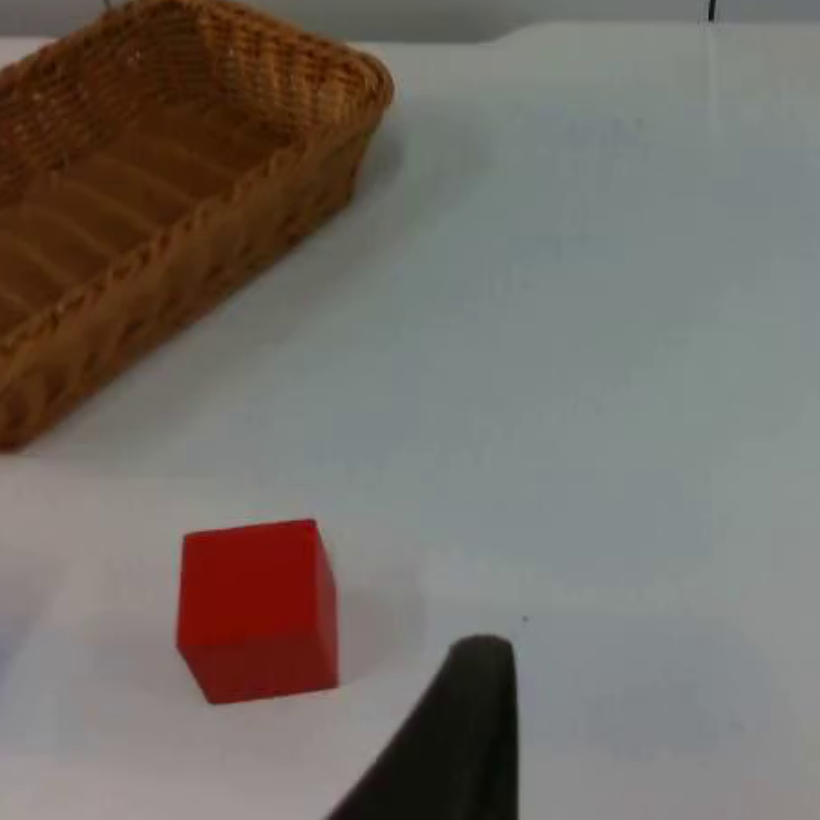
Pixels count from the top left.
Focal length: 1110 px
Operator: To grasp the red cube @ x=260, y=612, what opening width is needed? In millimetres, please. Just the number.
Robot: 60
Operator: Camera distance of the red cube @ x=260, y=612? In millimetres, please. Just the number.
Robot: 393
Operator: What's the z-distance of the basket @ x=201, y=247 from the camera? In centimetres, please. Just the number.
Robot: 51.4
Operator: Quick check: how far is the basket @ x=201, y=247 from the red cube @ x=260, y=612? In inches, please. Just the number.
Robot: 7.9
